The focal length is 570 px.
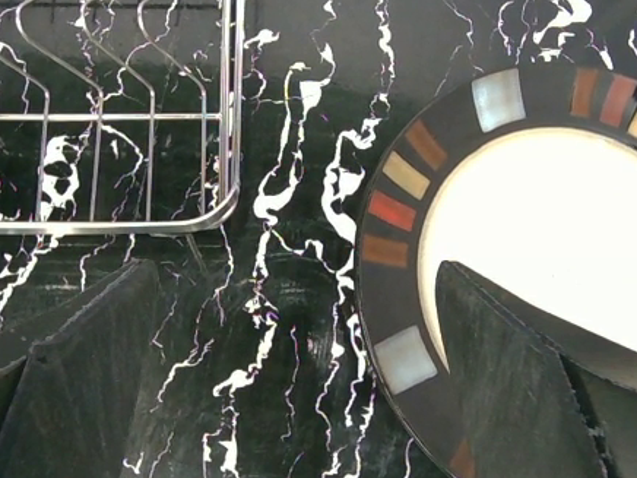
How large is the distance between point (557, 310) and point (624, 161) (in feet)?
0.290

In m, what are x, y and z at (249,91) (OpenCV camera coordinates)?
(-0.043, -0.092, 0.351)

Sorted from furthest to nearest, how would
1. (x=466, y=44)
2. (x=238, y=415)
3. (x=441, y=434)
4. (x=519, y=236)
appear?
(x=466, y=44) > (x=238, y=415) > (x=519, y=236) > (x=441, y=434)

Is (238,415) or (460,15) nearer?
(238,415)

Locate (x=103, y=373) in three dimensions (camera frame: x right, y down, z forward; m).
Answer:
(-0.042, 0.026, 0.111)

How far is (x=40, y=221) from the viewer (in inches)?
12.89

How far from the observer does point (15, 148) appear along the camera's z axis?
0.334 m

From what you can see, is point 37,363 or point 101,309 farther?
point 101,309

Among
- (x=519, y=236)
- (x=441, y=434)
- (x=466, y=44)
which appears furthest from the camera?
(x=466, y=44)

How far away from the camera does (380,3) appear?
0.368 metres

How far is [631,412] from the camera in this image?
0.214 feet

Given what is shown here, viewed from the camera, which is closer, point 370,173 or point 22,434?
point 22,434

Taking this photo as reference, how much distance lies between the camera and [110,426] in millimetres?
116

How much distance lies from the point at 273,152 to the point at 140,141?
0.265ft

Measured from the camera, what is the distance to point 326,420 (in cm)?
31.8

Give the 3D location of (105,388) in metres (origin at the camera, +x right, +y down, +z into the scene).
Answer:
(-0.042, 0.029, 0.113)

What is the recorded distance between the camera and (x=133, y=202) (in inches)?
13.12

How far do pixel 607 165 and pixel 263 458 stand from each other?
0.781 ft

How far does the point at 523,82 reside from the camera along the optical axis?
0.293 metres

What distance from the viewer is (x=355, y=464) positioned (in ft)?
1.034

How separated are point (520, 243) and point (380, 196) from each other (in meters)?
0.077

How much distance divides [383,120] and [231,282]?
0.135 m

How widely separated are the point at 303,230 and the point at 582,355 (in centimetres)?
25.6
